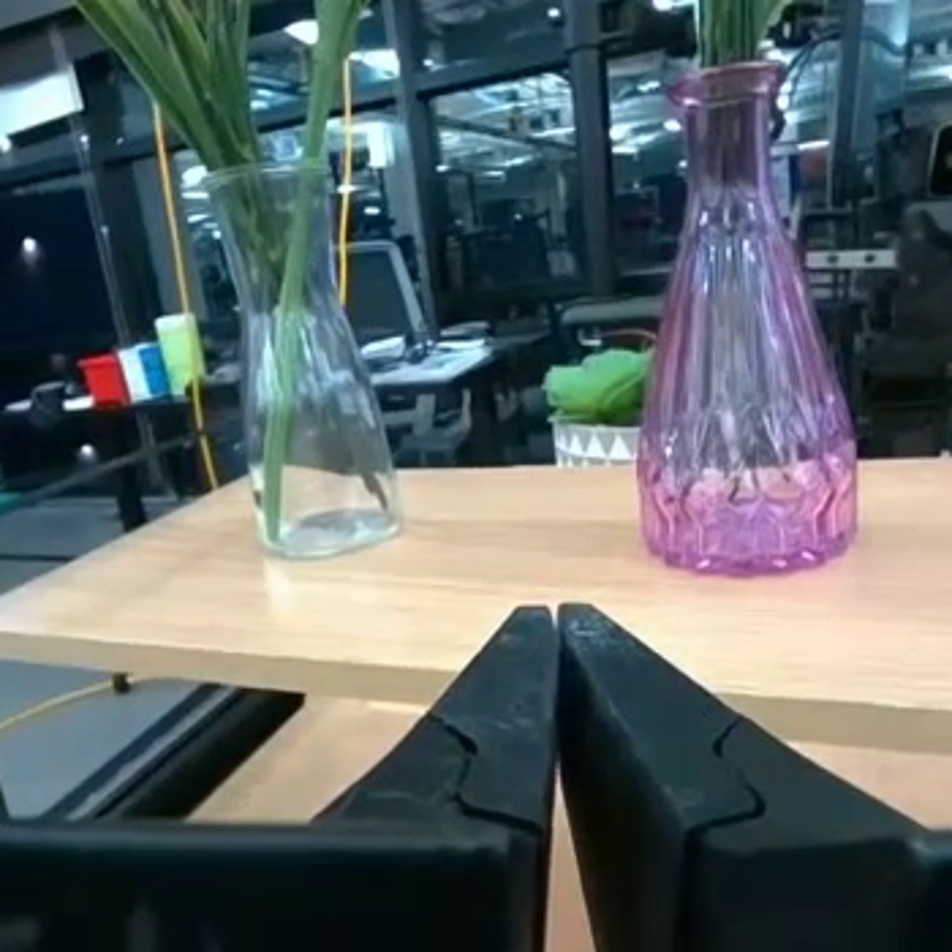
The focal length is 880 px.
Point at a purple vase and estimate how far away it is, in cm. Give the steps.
Position in the image: (749, 433)
Opposite edges: (746, 63), (746, 572)
Apparent size = 572 − 63 = 509 px
Real size ≈ 14.6 cm
Depth = focal length × real size ÷ apparent size = 880 × 14.6 ÷ 509 = 25.2 cm
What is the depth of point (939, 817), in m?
0.372
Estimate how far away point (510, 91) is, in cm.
334.0
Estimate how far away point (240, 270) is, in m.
0.324
